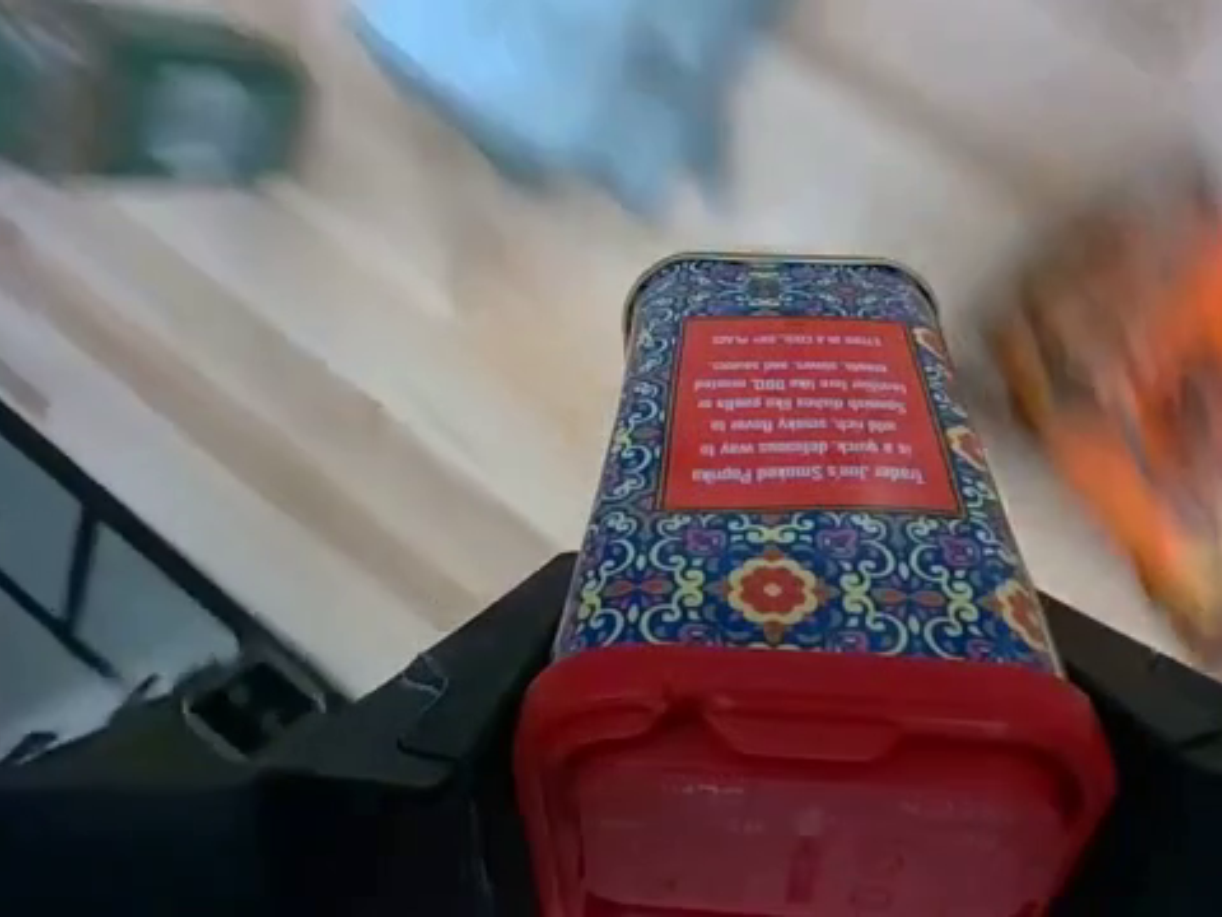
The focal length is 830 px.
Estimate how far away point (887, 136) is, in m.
0.218
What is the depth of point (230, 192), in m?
0.310
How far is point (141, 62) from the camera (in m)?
0.228
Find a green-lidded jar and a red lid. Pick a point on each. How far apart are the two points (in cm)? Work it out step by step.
Green-lidded jar: pixel (77, 87), depth ~ 21.5 cm
Red lid: pixel (757, 780), depth ~ 6.0 cm
Difference in the image plane ~ 20.5 cm
Depth difference = 21.5 - 6.0 = 15.5 cm
Total distance = sqrt(difference in the image plane**2 + depth difference**2) = sqrt(20.5**2 + 15.5**2) = 25.7 cm
